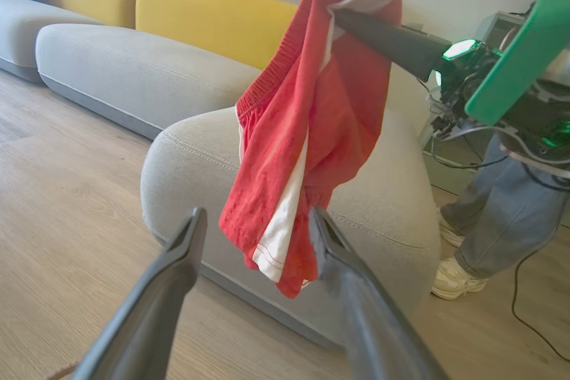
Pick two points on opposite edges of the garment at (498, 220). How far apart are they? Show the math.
True size ≈ 29.3 cm
Opposite edges: (458, 262), (536, 182)
Size in pixels = √((536 − 458)² + (262 − 182)²) = 112 px
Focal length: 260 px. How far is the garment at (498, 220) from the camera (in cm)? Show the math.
Distance from the camera = focal length × true size ÷ size in pixels = 260 × 29.3 ÷ 112 = 68.0 cm
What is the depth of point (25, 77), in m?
1.33
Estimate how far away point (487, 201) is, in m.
0.70
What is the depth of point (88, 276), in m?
0.57
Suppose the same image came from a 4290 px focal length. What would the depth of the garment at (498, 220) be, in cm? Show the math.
Distance from the camera = focal length × true size ÷ size in pixels = 4290 × 29.3 ÷ 112 = 1122.3 cm
